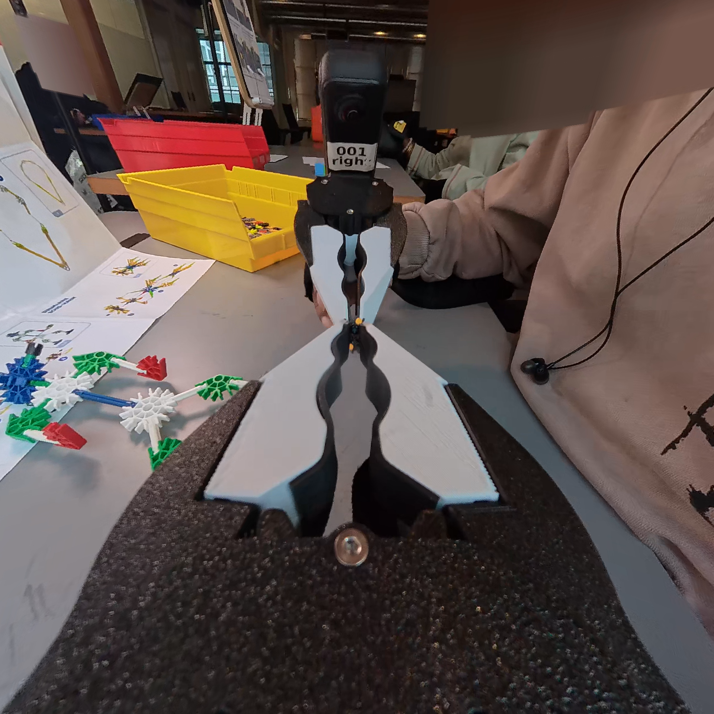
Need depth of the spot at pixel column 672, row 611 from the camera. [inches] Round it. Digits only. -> 6
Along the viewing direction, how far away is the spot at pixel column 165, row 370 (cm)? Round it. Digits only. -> 27
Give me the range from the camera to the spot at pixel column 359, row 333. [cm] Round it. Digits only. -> 13
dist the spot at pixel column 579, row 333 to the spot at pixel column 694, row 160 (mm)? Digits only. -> 122
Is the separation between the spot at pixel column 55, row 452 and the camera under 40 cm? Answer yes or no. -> yes
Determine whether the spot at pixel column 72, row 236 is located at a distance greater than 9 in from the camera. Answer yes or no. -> yes
